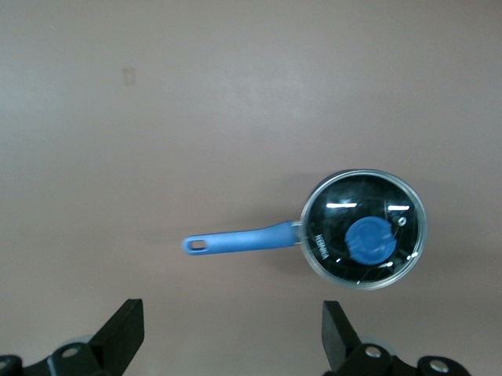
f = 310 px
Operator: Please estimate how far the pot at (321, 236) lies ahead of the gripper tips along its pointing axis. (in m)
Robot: 0.262 m.
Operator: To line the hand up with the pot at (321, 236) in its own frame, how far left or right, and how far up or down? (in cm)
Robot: 10.6 cm to the right, then 2.4 cm down.
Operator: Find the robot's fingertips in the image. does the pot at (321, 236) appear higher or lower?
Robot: Higher.
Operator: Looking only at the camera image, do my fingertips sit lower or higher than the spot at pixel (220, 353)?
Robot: Higher.
